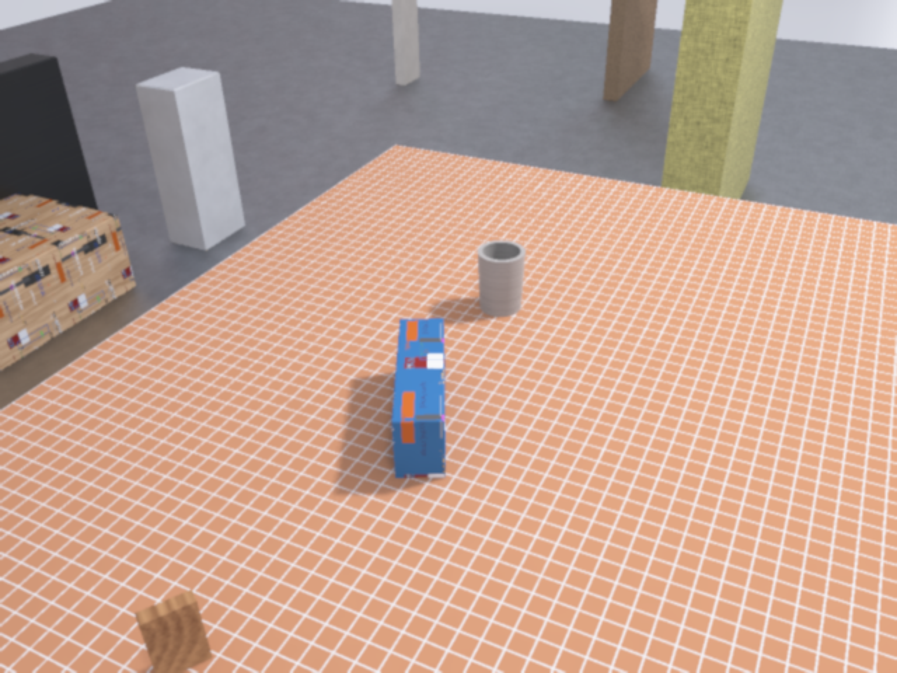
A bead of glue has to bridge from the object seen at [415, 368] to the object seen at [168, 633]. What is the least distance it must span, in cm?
18.8
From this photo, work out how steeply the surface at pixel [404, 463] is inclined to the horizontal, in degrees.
90
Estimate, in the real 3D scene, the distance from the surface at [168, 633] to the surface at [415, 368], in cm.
27.8
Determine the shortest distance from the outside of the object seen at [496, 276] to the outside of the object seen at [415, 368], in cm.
10.3
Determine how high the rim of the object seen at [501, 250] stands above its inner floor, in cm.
6.2
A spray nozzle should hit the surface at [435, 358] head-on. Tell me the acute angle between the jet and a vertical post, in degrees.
1
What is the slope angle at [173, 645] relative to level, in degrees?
90
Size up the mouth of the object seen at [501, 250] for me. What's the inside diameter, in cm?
3.9
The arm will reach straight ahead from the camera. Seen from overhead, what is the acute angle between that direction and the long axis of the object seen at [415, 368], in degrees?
0
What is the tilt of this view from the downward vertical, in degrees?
57
